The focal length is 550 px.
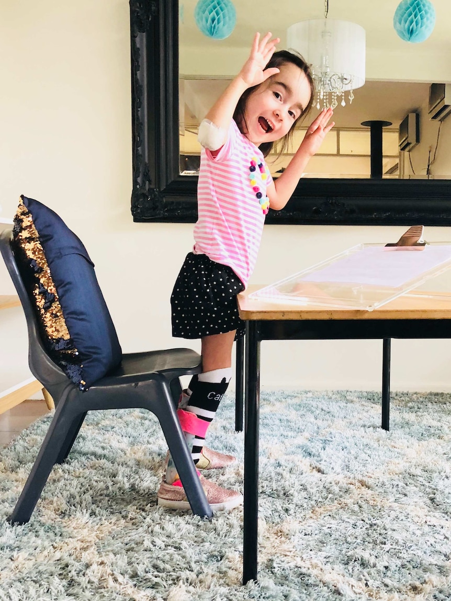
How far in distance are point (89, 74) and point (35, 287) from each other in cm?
158

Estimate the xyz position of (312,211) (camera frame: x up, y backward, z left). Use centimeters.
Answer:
(40, -242, -38)

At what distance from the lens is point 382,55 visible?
2.39 meters

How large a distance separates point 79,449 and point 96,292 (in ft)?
1.95

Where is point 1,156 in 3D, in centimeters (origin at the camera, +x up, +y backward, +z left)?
(64, -243, 99)

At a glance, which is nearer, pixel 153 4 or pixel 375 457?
pixel 375 457

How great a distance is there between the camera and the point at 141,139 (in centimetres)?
237

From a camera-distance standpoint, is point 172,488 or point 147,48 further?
point 147,48

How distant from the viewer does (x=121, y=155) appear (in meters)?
2.43

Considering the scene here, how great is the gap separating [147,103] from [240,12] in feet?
1.84

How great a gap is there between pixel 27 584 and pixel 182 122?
1.90m

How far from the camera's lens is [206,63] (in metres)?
2.35

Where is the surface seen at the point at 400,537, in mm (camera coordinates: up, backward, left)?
(-490, -1128, -361)

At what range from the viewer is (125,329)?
251 cm

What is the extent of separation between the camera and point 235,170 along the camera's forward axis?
136cm

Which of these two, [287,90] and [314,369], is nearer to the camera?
[287,90]

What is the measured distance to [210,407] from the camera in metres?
1.36

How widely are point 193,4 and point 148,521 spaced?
2.10 meters

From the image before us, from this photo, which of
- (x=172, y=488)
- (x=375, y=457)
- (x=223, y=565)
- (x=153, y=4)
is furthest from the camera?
(x=153, y=4)

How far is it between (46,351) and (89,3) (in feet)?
6.11

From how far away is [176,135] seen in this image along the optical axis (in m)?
2.36

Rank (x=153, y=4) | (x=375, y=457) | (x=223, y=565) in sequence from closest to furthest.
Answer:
(x=223, y=565) < (x=375, y=457) < (x=153, y=4)

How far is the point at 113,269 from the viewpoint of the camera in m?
2.48
